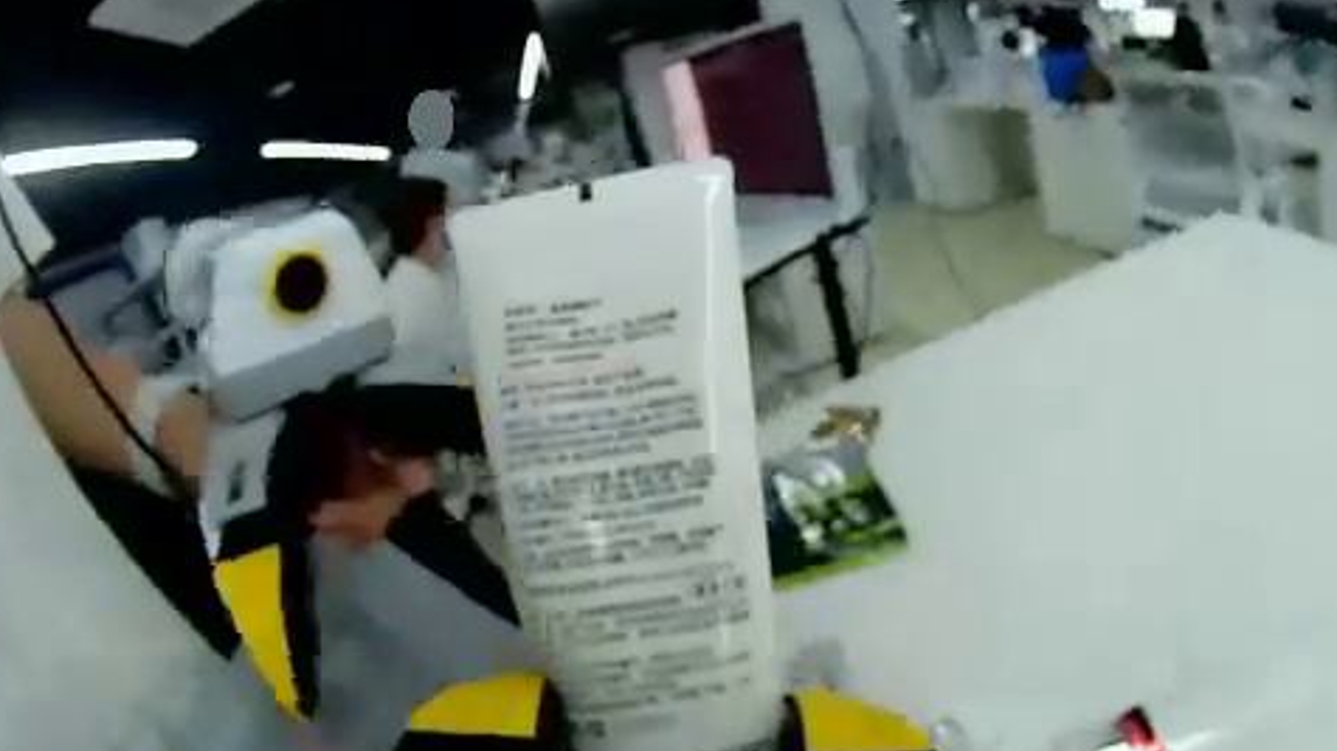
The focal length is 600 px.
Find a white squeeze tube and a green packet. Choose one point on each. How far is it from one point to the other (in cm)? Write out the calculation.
White squeeze tube: pixel (600, 288), depth ~ 9.8 cm
Green packet: pixel (834, 524), depth ~ 42.2 cm
Difference across the image ~ 16.5 cm
Depth difference = 42.2 - 9.8 = 32.4 cm
Total distance = sqrt(difference across the image**2 + depth difference**2) = sqrt(16.5**2 + 32.4**2) = 36.4 cm
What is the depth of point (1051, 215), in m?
2.378
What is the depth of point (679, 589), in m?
0.097
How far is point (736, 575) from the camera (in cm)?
9.8
